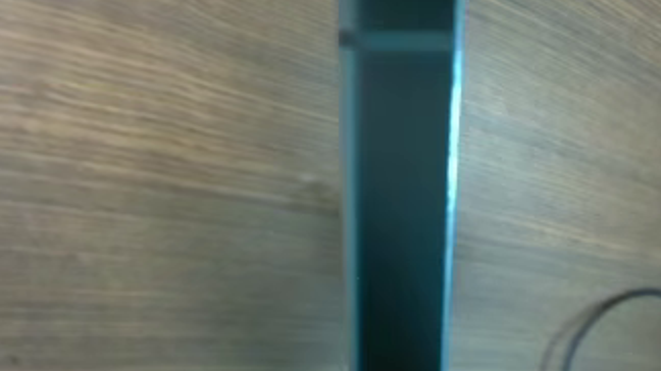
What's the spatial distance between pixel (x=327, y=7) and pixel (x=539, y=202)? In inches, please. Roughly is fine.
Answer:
roughly 7 in
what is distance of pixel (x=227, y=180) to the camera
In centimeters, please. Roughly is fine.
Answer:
roughly 27 cm
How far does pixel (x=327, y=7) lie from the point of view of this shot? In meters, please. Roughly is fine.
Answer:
roughly 0.26 m
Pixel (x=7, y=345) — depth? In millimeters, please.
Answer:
roughly 252 mm
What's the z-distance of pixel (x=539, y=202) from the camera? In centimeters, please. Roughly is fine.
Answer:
roughly 36 cm
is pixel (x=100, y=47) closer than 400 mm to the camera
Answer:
yes
